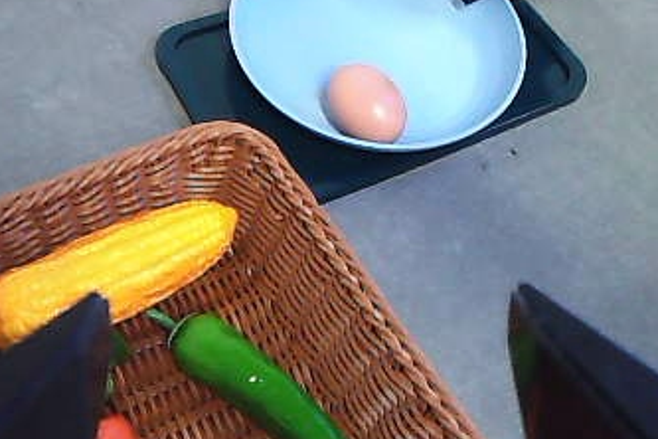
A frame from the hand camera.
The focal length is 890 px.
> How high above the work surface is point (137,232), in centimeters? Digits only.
5.9
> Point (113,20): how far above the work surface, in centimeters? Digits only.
0.0
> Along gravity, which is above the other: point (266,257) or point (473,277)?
point (266,257)
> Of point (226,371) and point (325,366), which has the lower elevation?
point (325,366)
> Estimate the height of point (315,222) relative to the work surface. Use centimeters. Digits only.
6.6
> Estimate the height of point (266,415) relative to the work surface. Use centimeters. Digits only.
3.8
